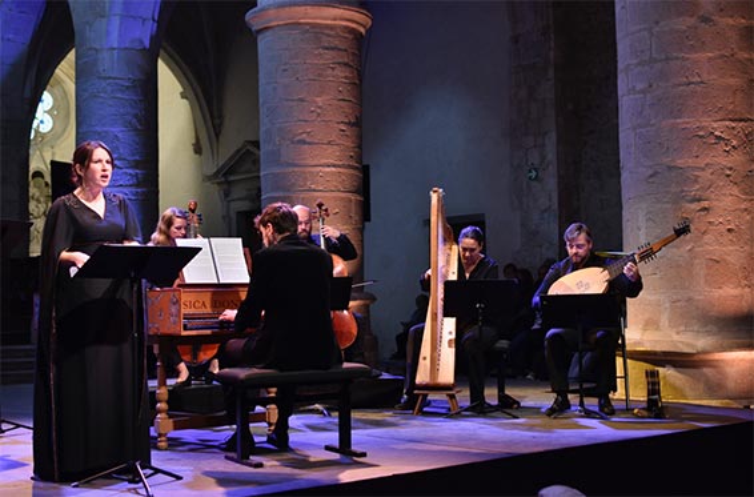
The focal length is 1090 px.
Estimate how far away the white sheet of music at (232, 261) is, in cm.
714.5
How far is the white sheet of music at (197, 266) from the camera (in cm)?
696.1
